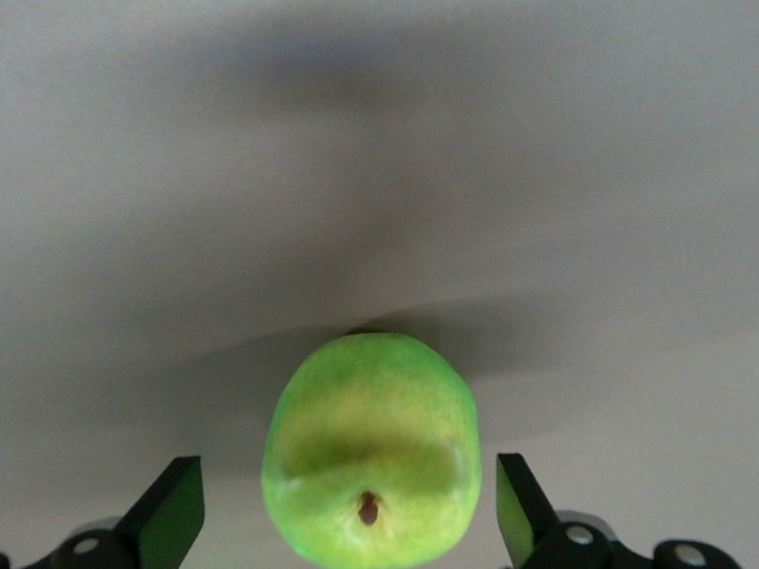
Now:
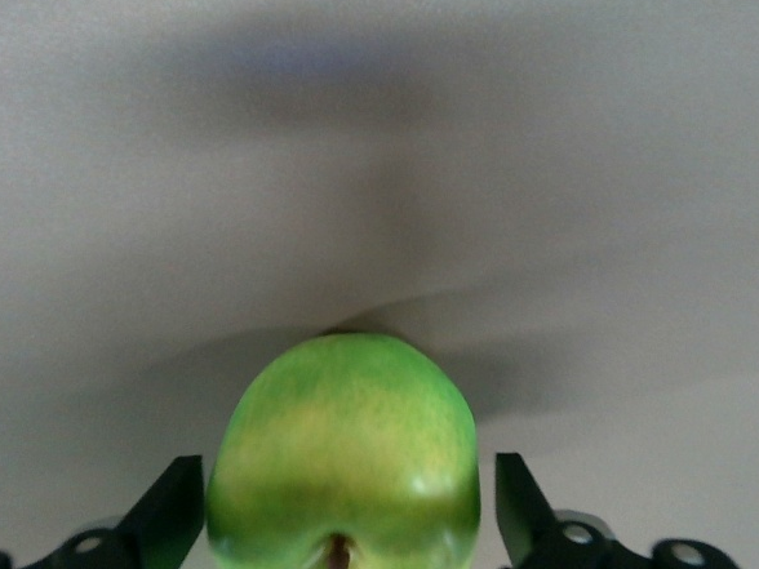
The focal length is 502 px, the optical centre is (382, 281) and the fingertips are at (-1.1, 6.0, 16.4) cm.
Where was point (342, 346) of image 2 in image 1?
[371, 343]
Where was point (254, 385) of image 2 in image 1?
[299, 374]
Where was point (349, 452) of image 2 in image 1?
[381, 426]
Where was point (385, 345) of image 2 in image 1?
[405, 343]
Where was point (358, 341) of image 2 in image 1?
[383, 339]
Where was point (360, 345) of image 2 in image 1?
[385, 342]
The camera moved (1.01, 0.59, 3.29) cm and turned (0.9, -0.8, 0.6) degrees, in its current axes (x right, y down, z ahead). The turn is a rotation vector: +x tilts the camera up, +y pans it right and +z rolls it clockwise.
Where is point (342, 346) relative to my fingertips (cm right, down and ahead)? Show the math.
In image 1: (371, 343)
Lens distortion: small
With the camera's turn undone = (371, 343) rotated by (-0.9, 0.8, -0.6) degrees = (379, 351)
Disparity in x = 379 − 342 = 37 px
Pixels from centre = 379 − 382 = -3 px
Depth = (focal length × move right − pixels from centre × move ahead) ÷ disparity = (502 × 1.01 − (-3) × 3.29) ÷ 37 = (507.02 − (-9.87)) ÷ 37 = 516.89 ÷ 37 = 14.0 cm
Right of the camera = (x − centre x) × depth ÷ focal length = (342 − 382) × 14.0 ÷ 502 = -1.1 cm
Down from the camera = (y − centre y) × depth ÷ focal length = (346 − 281) × 14.0 ÷ 502 = 1.8 cm
From the fingertips = (right, down, depth) − fingertips = (-1.1, 1.8, 14.0) − (-1.1, 6.0, 16.4) = (0.0, -4.2, -2.4) cm
Between the fingers? no
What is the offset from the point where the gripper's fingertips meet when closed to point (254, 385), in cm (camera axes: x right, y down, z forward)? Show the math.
In image 1: (299, 374)
Lens distortion: small
With the camera's turn undone = (299, 374) rotated by (-0.9, 0.8, -0.6) degrees = (307, 383)
Disparity in x = 307 − 254 = 53 px
Pixels from centre = 307 − 382 = -75 px
Depth = (focal length × move right − pixels from centre × move ahead) ÷ disparity = (502 × 1.01 − (-75) × 3.29) ÷ 53 = (507.02 − (-246.75)) ÷ 53 = 753.77 ÷ 53 = 14.2 cm
Right of the camera = (x − centre x) × depth ÷ focal length = (254 − 382) × 14.2 ÷ 502 = -3.6 cm
Down from the camera = (y − centre y) × depth ÷ focal length = (385 − 281) × 14.2 ÷ 502 = 2.9 cm
From the fingertips = (right, down, depth) − fingertips = (-3.6, 2.9, 14.2) − (-1.1, 6.0, 16.4) = (-2.5, -3.1, -2.2) cm
Between the fingers? no
